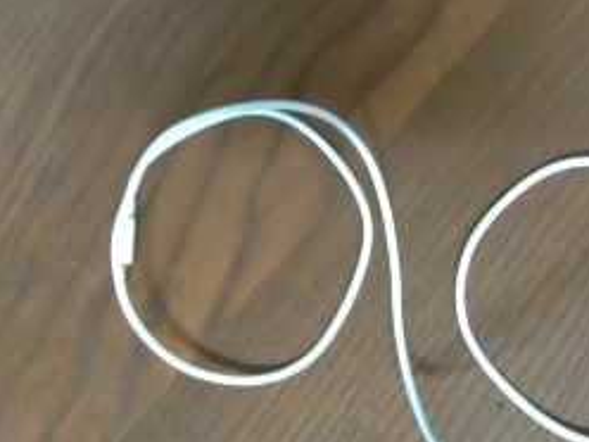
Operator: In terms of distance from the camera, does the point at [105, 48] exceed the point at [559, 162]? True or false?
Robot: True
Operator: Find the distance between the point at [540, 348] and the camera.
Robot: The point at [540, 348] has a depth from the camera of 257 millimetres.
Operator: Could you estimate how far the point at [381, 115] is from the camera?
Robot: The camera is separated from the point at [381, 115] by 284 millimetres.
Operator: What's the camera depth reading for the point at [295, 440]?
Robot: The point at [295, 440] has a depth from the camera of 274 millimetres.
Operator: How distant is the point at [559, 162] from the point at [105, 48]?
Robot: The distance of the point at [105, 48] from the point at [559, 162] is about 183 millimetres.
Operator: Could you estimate how far the point at [395, 341] is from the camera?
Robot: The distance between the camera and the point at [395, 341] comes out to 270 millimetres.
Operator: Does the point at [343, 53] fall at a range of less than 400 millimetres from the camera? True or false?
Robot: True
